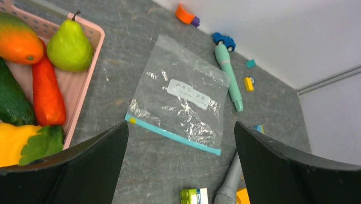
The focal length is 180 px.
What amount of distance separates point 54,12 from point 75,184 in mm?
345

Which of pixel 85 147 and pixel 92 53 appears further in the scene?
pixel 92 53

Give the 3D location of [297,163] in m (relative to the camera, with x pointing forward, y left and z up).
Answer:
(0.068, -0.042, -0.023)

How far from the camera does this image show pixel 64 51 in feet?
1.012

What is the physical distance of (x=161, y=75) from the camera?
0.485 m

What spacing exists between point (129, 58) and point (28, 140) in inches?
10.92

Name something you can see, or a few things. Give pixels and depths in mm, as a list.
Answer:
- zipper (172, 135): 439 mm
- orange mango (17, 42): 269 mm
- green pear (69, 47): 309 mm

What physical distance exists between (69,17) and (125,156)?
0.272 metres

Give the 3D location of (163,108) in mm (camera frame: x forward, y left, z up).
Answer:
(452, 51, -14)

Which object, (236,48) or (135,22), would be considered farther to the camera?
(236,48)

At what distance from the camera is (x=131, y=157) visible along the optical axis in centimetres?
37.2

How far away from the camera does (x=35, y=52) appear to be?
0.282 m

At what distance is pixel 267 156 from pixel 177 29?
56.7 centimetres

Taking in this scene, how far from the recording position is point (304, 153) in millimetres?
83

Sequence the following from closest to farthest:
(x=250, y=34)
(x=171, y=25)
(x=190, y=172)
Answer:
(x=190, y=172)
(x=171, y=25)
(x=250, y=34)

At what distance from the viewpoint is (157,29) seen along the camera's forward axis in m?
0.541

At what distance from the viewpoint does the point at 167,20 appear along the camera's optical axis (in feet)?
1.895

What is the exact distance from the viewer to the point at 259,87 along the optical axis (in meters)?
0.741
